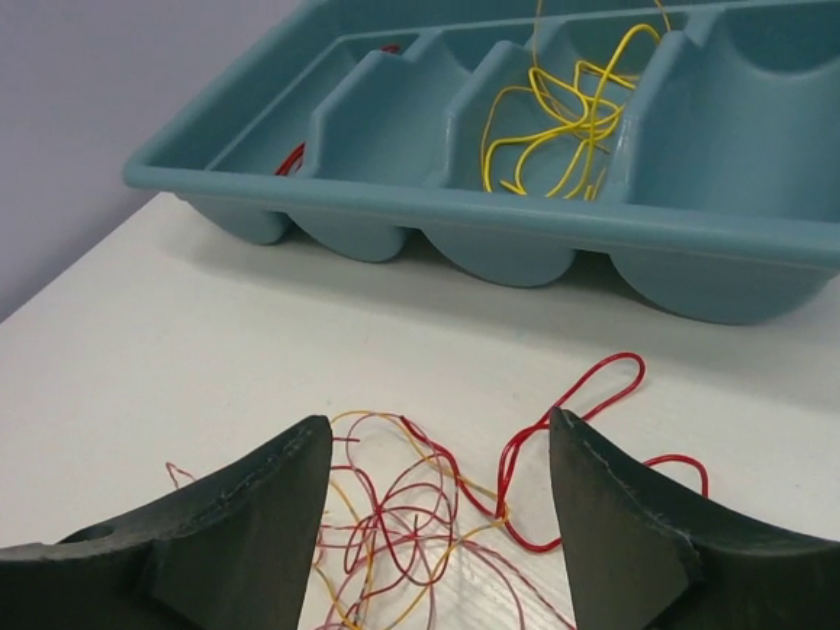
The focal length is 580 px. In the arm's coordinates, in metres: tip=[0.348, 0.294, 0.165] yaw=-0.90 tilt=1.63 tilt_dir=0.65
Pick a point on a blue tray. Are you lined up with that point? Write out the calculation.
Blue tray: at (763, 174)
Where the gripper would land if lowered straight down: (541, 607)
Gap right in the picture ≈ 0.169 m
Gap up in the picture ≈ 0.234 m
Picture right, in the arm's axes = (cos(yaw), sin(yaw)) = (cos(-0.90), sin(-0.90)) = (0.622, -0.783)
Picture up, in the arm's axes = (-sin(yaw), cos(yaw)) = (0.783, 0.622)
Move = gap right · picture right + gap up · picture up = 0.169 · (0.622, -0.783) + 0.234 · (0.783, 0.622) = (0.288, 0.013) m
Goal = tip + move = (0.348, 0.294) + (0.288, 0.013) = (0.636, 0.307) m
Length of the move = √(0.288² + 0.013²) = 0.288 m
Lined up (within 0.02 m)? 0.288 ≥ 0.02, so no
